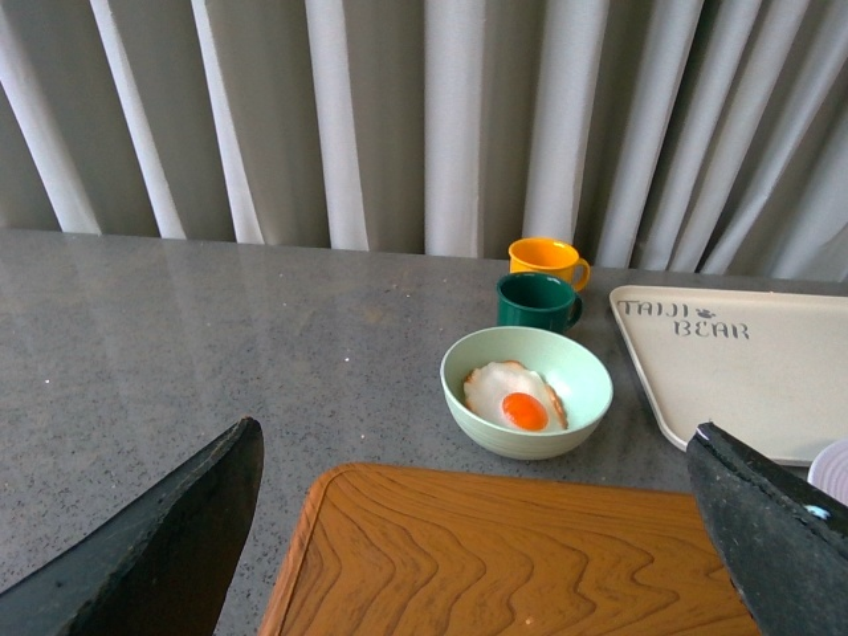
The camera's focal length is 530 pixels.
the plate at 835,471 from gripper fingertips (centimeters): 41.4
